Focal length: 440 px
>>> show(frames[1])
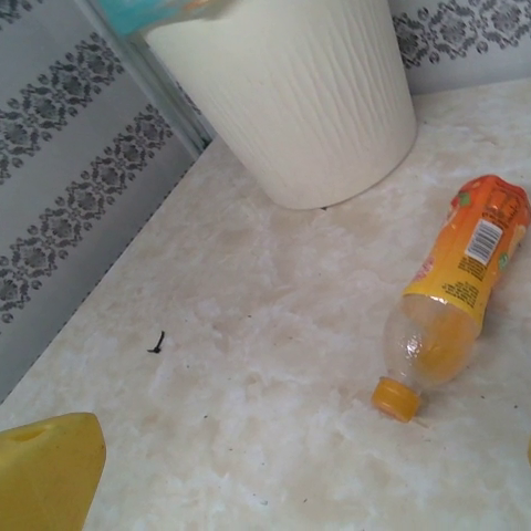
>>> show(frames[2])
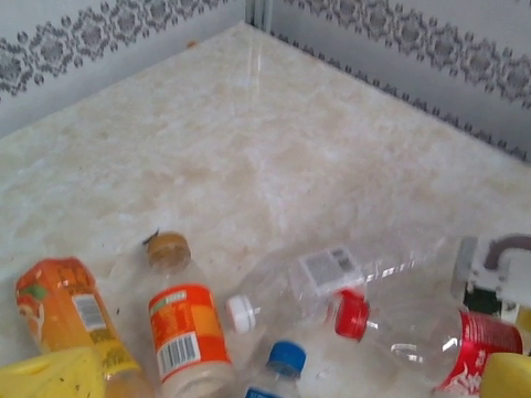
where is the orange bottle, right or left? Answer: left
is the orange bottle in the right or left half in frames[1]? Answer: right
